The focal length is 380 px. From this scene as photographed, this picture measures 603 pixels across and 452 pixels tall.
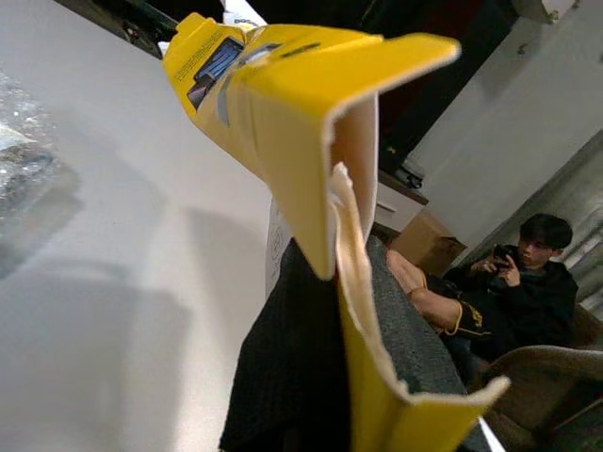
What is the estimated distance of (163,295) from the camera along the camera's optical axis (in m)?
0.25

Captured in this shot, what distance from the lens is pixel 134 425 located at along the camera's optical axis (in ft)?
0.59

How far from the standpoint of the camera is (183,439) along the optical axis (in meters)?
0.18

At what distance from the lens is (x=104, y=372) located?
0.628 feet

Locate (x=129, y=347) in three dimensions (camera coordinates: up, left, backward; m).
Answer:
(-0.070, 0.095, -0.209)

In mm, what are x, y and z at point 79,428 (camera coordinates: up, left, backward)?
(-91, 97, -165)

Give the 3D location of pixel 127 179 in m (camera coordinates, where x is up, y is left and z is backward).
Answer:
(0.036, 0.151, -0.329)

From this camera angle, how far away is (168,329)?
23.5cm

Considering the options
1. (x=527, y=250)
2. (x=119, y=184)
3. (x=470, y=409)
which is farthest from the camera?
(x=527, y=250)

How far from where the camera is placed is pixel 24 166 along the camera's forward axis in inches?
7.89

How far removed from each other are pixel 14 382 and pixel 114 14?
121.5 cm

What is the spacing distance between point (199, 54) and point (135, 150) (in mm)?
243

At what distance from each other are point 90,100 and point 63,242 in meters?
0.24

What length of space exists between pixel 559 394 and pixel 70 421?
4.051ft

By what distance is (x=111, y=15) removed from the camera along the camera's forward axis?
1086mm

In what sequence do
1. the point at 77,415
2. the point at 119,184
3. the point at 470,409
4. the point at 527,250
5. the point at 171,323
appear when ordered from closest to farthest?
1. the point at 470,409
2. the point at 77,415
3. the point at 171,323
4. the point at 119,184
5. the point at 527,250

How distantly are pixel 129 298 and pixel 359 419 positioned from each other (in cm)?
20.4

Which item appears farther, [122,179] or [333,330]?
[122,179]

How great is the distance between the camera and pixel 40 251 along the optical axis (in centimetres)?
21.7

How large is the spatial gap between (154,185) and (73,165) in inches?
2.63

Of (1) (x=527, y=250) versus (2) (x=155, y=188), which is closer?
(2) (x=155, y=188)

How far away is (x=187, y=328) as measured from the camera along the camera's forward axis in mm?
244

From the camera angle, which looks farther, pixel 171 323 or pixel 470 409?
pixel 171 323
